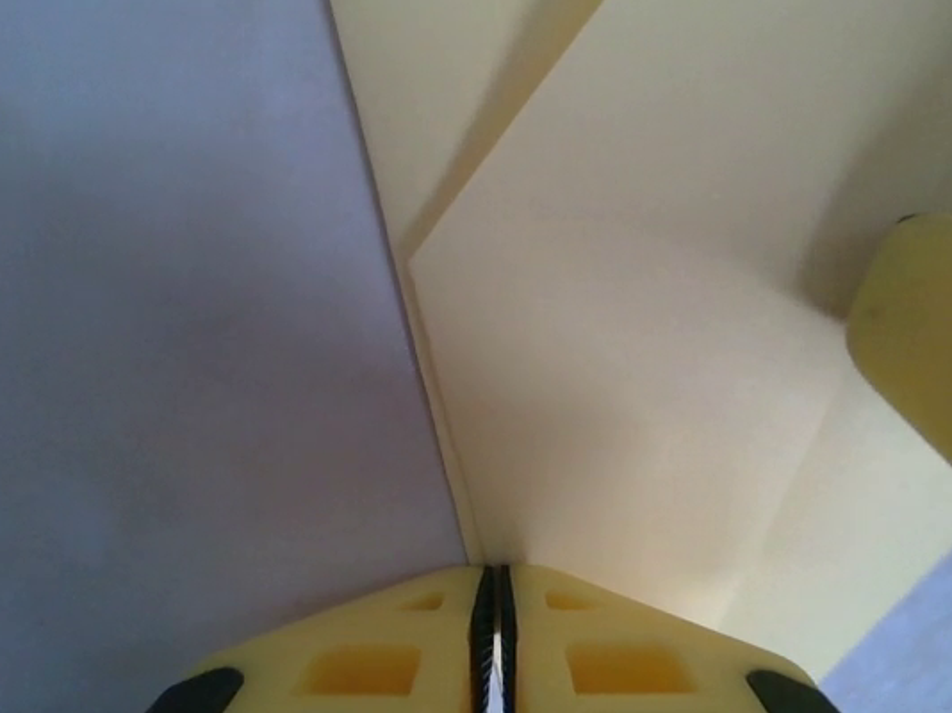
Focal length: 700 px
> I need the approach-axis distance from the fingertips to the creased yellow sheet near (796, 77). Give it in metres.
0.028 metres
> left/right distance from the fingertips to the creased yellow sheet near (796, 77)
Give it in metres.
Right 0.039 metres
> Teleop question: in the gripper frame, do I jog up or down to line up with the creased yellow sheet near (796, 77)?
Up
